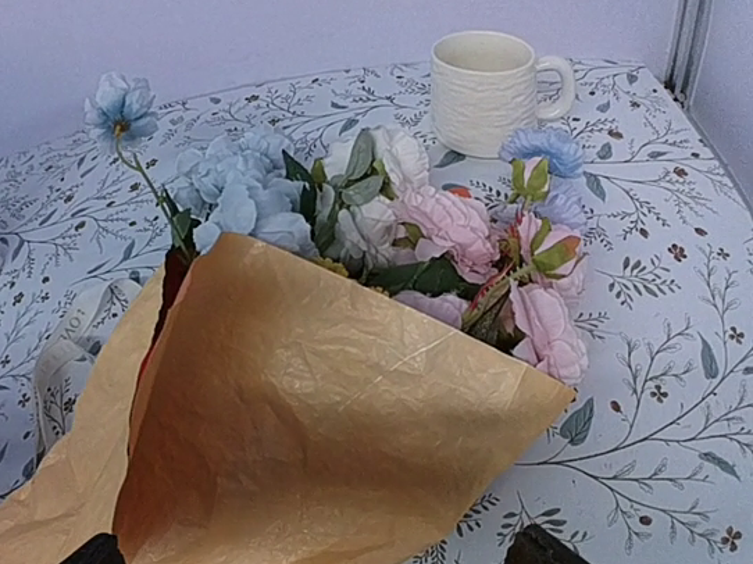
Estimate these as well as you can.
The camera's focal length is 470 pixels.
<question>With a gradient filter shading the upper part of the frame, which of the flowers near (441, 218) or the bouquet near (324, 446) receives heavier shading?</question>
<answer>the flowers</answer>
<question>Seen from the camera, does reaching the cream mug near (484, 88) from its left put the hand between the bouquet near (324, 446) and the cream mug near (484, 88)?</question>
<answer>yes</answer>
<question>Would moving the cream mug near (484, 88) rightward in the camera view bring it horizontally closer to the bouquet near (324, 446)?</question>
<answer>no</answer>
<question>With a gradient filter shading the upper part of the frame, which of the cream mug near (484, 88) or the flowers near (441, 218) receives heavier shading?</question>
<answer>the cream mug</answer>
